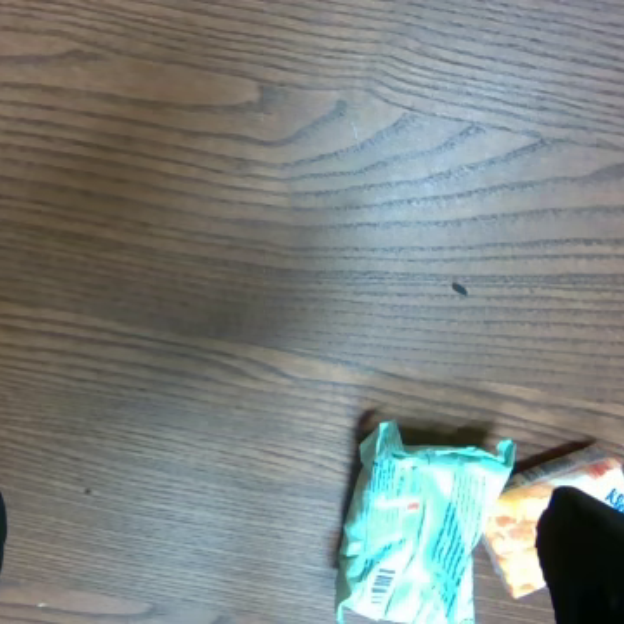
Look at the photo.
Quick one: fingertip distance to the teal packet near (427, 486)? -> The distance separating the teal packet near (427, 486) from the fingertips is 7.7 in.
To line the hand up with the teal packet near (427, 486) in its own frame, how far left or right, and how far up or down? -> The alignment correction needed for the teal packet near (427, 486) in the gripper's own frame is 3.1 in right and 4.7 in down.
